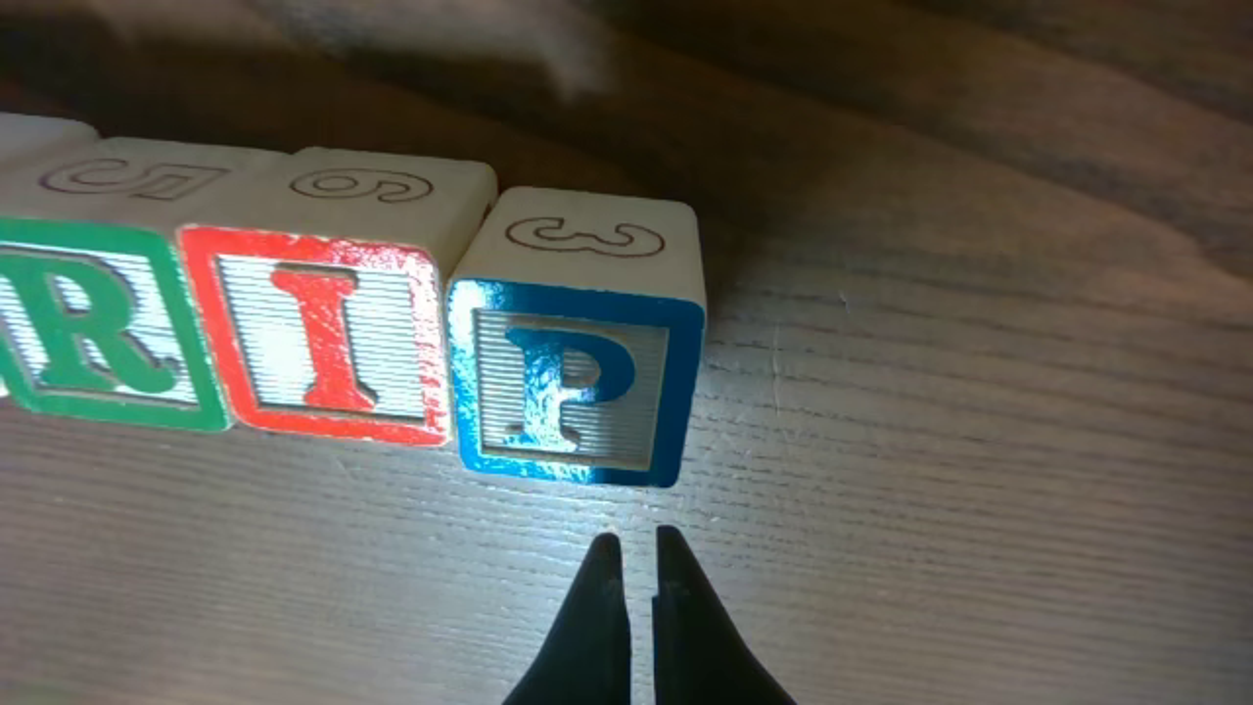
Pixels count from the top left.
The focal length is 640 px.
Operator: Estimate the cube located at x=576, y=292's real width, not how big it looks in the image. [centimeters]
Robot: roughly 2.9 centimeters
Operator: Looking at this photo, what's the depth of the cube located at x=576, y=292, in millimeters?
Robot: roughly 71 millimeters
